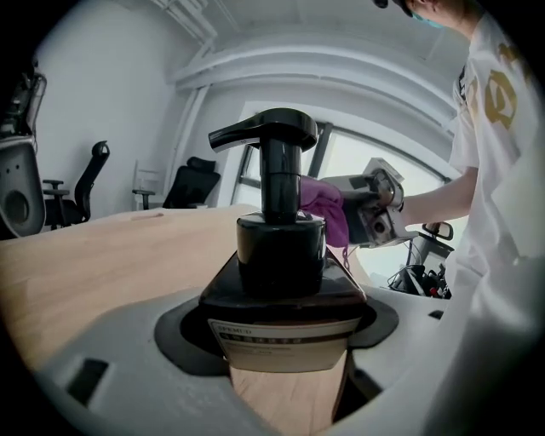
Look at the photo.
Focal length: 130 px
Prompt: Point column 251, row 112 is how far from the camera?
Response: 126.0 cm

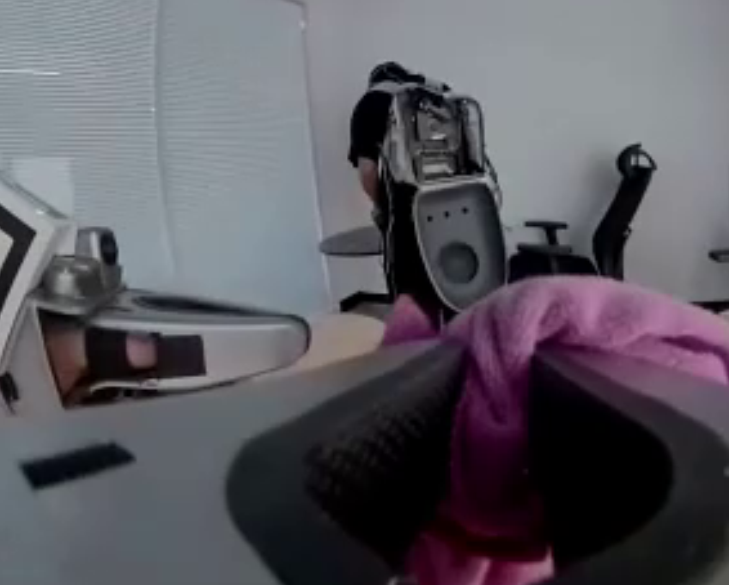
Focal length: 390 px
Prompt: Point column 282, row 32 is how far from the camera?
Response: 230.5 cm

